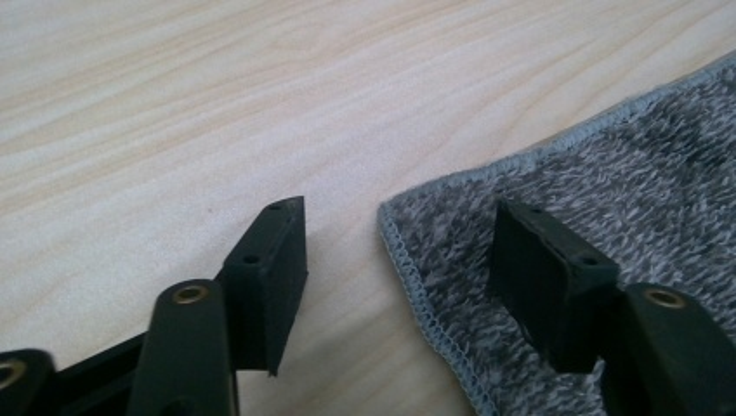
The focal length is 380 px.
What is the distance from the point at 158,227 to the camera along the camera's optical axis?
11.0cm

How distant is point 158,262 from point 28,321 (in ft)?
0.112

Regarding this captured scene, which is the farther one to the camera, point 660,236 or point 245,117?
point 245,117

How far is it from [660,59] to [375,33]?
11.7cm

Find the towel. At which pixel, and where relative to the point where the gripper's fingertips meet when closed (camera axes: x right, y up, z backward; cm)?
(625,163), offset (7.0, 2.1, -0.2)

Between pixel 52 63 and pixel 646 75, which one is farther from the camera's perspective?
pixel 646 75

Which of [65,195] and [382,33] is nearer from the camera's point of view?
[65,195]

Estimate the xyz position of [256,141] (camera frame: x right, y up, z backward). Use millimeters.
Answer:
(-37, 22, -123)

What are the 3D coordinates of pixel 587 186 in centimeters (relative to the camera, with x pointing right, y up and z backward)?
(6.4, 0.6, -10.9)

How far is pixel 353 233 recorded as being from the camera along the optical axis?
11.5cm

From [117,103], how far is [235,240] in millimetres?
63

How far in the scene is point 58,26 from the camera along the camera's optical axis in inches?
5.18

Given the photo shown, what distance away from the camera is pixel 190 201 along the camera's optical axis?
0.114m

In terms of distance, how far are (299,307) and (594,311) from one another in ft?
0.233

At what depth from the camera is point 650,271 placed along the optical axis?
100 millimetres

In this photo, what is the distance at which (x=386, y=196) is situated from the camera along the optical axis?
12.0cm

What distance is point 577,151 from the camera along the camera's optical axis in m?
0.116

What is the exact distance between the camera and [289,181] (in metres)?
0.119
